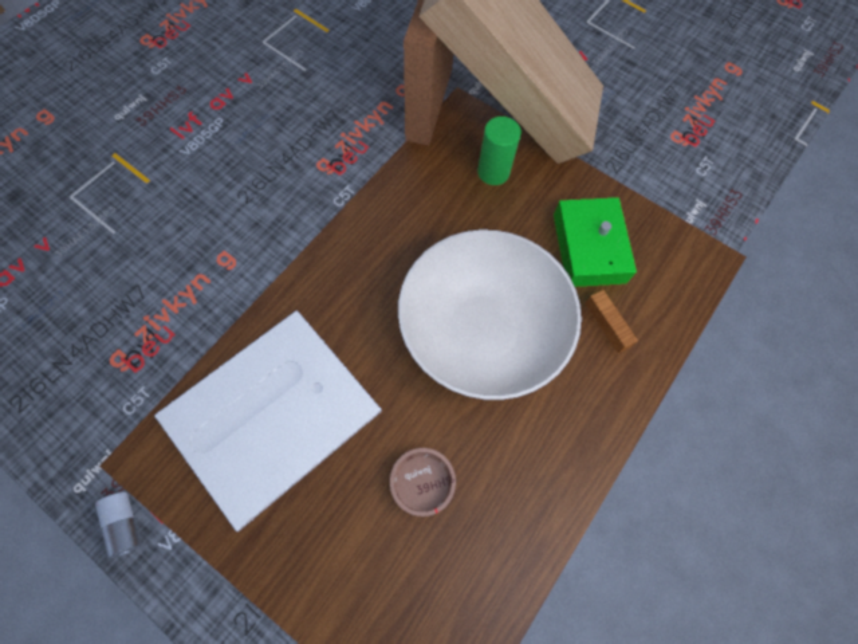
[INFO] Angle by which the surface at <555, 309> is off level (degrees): 53
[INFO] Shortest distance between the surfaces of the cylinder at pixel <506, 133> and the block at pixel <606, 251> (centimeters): 7.0
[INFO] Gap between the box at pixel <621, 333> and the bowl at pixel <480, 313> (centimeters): 3.8
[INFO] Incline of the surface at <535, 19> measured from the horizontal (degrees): 43
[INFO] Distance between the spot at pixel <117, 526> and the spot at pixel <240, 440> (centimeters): 12.3
